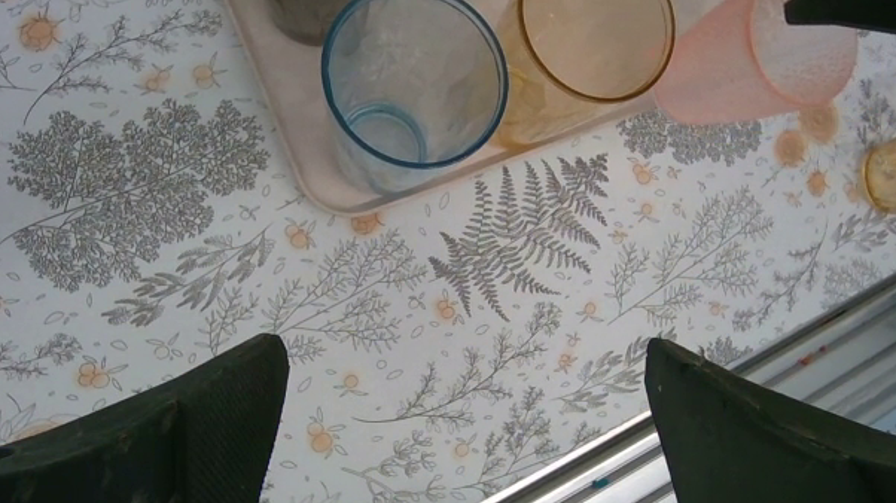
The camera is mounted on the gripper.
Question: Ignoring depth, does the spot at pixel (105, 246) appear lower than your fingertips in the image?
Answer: No

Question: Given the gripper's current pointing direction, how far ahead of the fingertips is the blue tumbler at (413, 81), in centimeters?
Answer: 22.7 centimeters

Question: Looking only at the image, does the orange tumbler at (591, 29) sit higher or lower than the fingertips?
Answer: Higher

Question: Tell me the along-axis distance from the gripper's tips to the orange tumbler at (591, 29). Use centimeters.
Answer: 21.3 centimeters

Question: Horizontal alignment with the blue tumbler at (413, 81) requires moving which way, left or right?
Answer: Left

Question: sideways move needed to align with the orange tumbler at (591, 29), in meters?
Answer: 0.065 meters to the right

